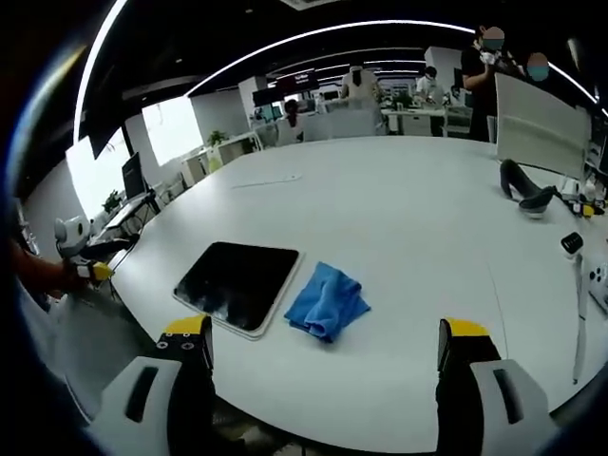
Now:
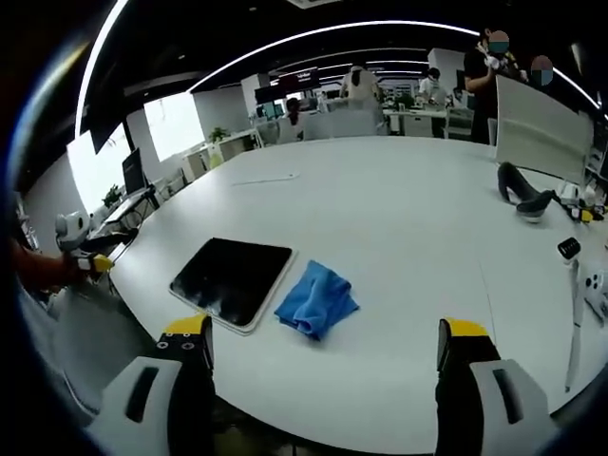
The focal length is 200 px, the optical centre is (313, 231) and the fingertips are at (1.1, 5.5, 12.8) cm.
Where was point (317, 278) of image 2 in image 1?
[327, 280]
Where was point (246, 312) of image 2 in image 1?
[254, 316]
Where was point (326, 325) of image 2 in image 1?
[338, 327]
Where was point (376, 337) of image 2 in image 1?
[388, 338]
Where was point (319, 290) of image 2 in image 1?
[330, 291]
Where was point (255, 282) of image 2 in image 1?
[262, 285]
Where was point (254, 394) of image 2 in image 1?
[259, 396]
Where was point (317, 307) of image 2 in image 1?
[330, 309]
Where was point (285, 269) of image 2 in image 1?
[293, 271]
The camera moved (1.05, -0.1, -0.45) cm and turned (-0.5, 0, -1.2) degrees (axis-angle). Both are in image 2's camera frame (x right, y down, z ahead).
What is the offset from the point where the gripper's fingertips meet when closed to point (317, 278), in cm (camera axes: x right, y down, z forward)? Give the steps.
Match in image 1: (327, 280)
Lens distortion: small
Without the rotation = (327, 280) rotated by (0.5, 0, 1.2) degrees = (326, 278)
Parallax in x = 326 - 317 = 9 px, too small to triangulate
Depth by eye ≈ 25.1 cm
Right of the camera = (x - centre x) × depth / focal length = (317 - 313) × 25.1 / 200 = 0.5 cm
Down from the camera = (y - centre y) × depth / focal length = (278 - 231) × 25.1 / 200 = 5.9 cm
Offset = (right, down, depth) - fingertips = (0.5, 5.9, 25.1) - (1.1, 5.5, 12.8) = (-0.6, 0.4, 12.3) cm
Between the fingers? no
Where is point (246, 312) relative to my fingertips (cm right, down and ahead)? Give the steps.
Match in image 1: (254, 316)
Lens distortion: small
Without the rotation = (254, 316) rotated by (0.5, 0, 1.2) degrees = (252, 313)
Parallax in x = 252 - 246 = 6 px, too small to triangulate
Depth by eye ≈ 24.6 cm
Right of the camera ≈ -9.1 cm
Down from the camera ≈ 11.0 cm
Offset = (right, down, depth) - fingertips = (-9.1, 11.0, 24.6) - (1.1, 5.5, 12.8) = (-10.2, 5.5, 11.8) cm
Between the fingers? no
